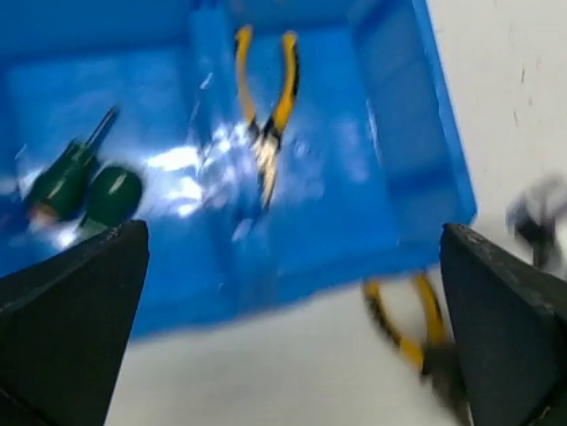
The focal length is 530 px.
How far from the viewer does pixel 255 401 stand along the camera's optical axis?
41.8 centimetres

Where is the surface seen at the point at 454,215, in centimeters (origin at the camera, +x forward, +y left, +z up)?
(36.6, -12.0, -0.1)

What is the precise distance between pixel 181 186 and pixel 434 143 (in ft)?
0.636

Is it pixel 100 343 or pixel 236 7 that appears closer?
pixel 100 343

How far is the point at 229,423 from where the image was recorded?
41.3cm

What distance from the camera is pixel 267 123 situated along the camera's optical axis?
42.5 cm

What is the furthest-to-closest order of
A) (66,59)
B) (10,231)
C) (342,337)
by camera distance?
(342,337) > (66,59) > (10,231)

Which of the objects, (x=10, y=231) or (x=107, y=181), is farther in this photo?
(x=107, y=181)

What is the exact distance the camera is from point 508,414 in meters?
0.099

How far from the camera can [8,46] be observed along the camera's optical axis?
366 mm

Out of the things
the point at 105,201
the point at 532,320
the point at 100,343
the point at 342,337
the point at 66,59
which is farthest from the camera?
the point at 342,337

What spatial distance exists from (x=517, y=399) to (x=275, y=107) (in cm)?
36.0

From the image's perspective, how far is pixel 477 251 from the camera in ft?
0.381

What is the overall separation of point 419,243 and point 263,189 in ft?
0.428

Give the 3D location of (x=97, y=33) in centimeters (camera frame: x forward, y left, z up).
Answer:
(37.9, 13.4, 13.0)

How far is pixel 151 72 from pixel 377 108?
18.7 centimetres

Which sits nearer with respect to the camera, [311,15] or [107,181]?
[107,181]

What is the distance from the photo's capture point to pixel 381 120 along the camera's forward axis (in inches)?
17.27

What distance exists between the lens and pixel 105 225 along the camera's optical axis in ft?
1.257

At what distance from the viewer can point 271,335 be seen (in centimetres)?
42.4

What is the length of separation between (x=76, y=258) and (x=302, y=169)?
1.081 ft

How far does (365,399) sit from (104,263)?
35.9cm

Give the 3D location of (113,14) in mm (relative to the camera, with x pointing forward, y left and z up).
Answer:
(357, 116, 136)
